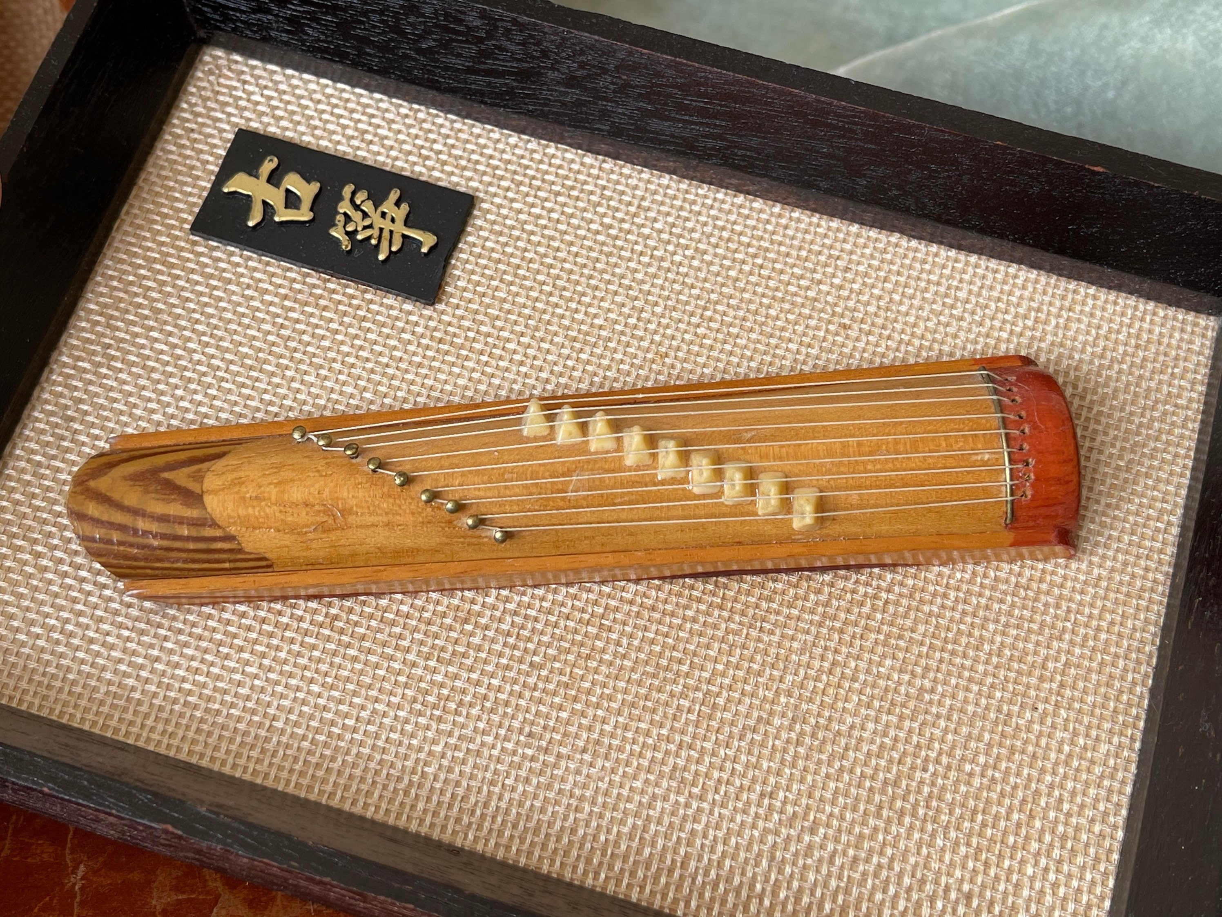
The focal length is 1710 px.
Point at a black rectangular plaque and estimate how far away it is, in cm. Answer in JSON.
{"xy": [333, 215], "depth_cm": 28.7}
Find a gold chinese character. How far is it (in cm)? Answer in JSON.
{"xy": [377, 223], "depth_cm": 28.6}
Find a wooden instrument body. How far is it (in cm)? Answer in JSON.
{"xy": [582, 497], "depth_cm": 25.9}
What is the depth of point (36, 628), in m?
0.267
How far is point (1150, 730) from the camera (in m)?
0.265
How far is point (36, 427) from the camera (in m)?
0.278
